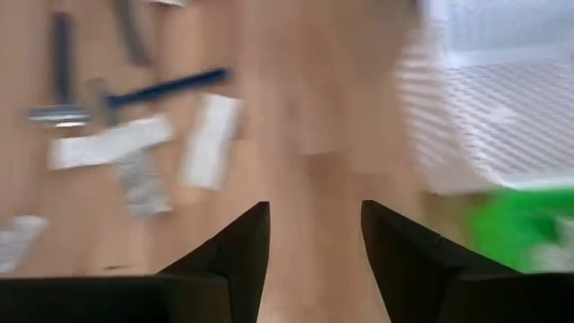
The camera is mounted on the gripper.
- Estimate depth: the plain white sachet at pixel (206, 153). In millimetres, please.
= 243
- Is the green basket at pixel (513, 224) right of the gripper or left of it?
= right
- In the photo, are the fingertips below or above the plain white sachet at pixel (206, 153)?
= below
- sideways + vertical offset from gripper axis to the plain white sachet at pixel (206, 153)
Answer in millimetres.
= 83 left, 24 down
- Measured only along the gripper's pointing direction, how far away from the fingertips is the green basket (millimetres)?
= 107
